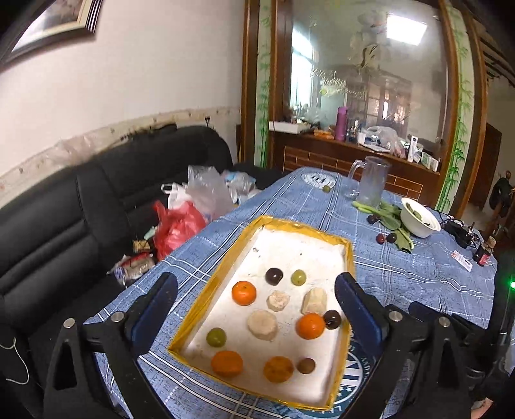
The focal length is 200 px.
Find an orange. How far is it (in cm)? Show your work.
Position in the image: (244, 291)
Opposite edges: (231, 293), (256, 293)
Size in the image = 256 - 231 = 25 px
Real size: about 3.4 cm
Depth = focal length * real size / size in the image = 200 * 3.4 / 25 = 27.2 cm
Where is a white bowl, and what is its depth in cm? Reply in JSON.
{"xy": [414, 224], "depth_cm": 39.7}
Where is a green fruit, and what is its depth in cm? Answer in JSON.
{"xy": [217, 338], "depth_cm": 20.3}
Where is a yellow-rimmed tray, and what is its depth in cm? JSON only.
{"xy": [288, 246], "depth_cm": 38.0}
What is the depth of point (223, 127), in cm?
156.0
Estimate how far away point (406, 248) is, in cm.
37.6
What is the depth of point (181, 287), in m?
0.270
